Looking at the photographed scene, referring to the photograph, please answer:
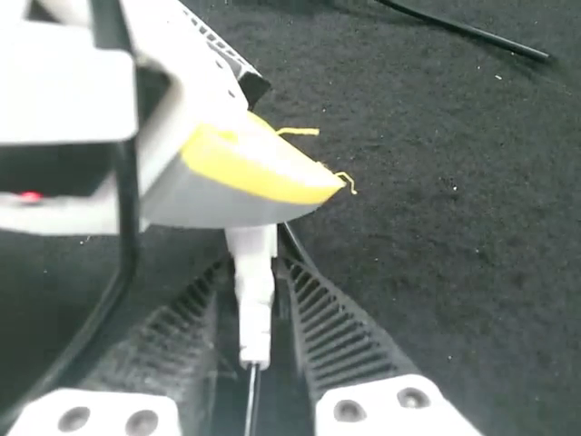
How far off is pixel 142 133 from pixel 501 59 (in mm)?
244

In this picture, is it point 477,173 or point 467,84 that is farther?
point 467,84

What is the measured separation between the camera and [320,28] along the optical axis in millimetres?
238

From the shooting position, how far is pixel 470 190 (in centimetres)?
21.2

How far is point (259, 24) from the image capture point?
23.3 centimetres

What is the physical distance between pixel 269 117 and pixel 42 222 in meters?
0.151

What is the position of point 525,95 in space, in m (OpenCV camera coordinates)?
(0.139, -0.067, 0.239)

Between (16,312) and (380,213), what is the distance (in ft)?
0.532

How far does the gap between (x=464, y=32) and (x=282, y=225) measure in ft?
0.559

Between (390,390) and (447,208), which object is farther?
(447,208)

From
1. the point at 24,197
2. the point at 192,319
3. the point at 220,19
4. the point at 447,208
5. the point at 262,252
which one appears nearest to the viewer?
the point at 24,197

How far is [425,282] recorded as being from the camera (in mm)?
191

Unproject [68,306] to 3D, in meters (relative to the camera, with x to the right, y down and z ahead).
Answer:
(-0.088, 0.038, 0.168)

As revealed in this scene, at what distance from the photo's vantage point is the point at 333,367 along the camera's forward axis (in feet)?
0.282

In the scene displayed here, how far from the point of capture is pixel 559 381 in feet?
0.598

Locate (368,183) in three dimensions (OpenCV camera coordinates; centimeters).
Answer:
(4.1, -1.4, 20.5)

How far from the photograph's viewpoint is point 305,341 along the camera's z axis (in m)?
0.094

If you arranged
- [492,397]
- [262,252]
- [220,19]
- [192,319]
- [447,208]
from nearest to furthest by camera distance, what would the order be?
1. [192,319]
2. [262,252]
3. [492,397]
4. [447,208]
5. [220,19]

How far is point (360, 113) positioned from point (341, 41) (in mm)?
48

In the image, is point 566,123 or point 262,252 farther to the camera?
point 566,123

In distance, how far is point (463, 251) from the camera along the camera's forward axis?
0.652 ft

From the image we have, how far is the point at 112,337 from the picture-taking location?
0.543 ft

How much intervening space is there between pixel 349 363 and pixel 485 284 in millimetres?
134
